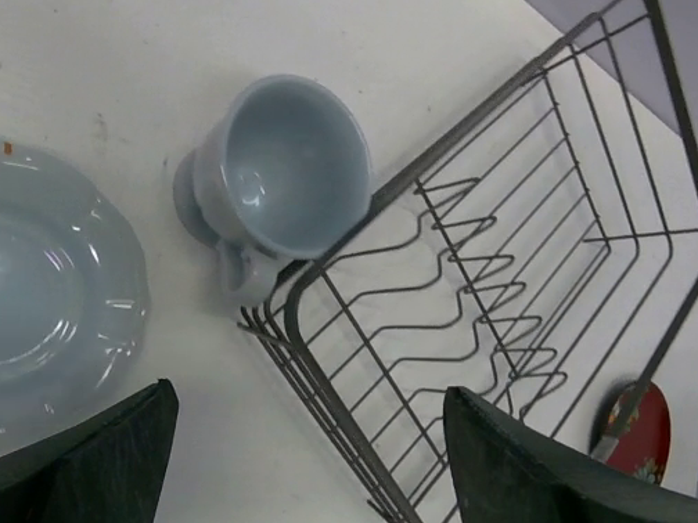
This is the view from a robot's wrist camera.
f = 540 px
### Imagine someone sliding the cup over to the rack near (535, 258). Right or left, in the image?
right

### With the gripper camera view in mind, would the cup be wider than 20 cm?
no

### versus the rack near (535, 258), is the cup farther or closer in camera depth?
closer

